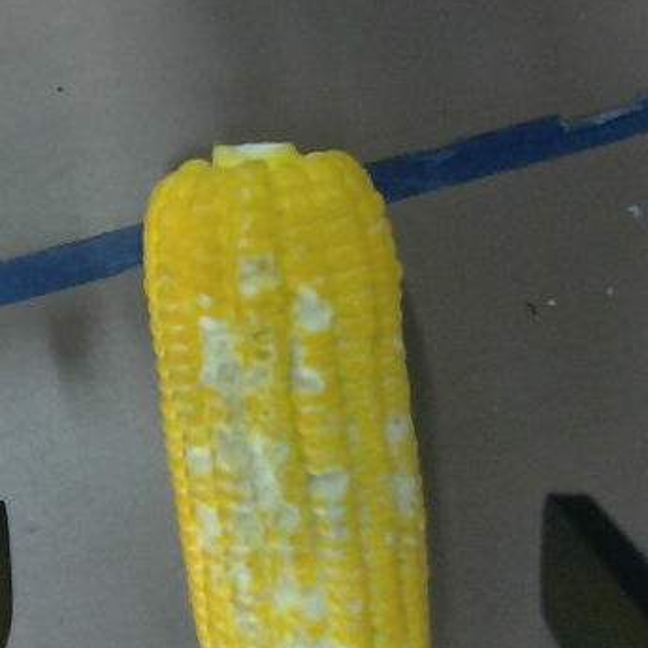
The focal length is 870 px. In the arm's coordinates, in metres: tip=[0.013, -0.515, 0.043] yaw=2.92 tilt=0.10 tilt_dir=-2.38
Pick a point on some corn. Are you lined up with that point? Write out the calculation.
Corn: pixel (279, 390)
Spot straight below the gripper: (268, 520)
Error right in the image ≈ 0.002 m
Error up in the image ≈ 0.025 m
Image right, in the arm's axes = (cos(yaw), sin(yaw)) = (cos(2.92), sin(2.92)) = (-0.976, 0.220)
Image up, in the arm's axes = (-sin(yaw), cos(yaw)) = (-0.220, -0.976)
Move = error right × image right + error up × image up = 0.002 × (-0.976, 0.220) + 0.025 × (-0.220, -0.976) = (-0.007, -0.024) m
Goal = tip + move = (0.013, -0.515) + (-0.007, -0.024) = (0.006, -0.539) m
Length of the move = √((-0.007)² + (-0.024)²) = 0.025 m
Lined up (within 0.02 m)? 0.025 ≥ 0.02, so no
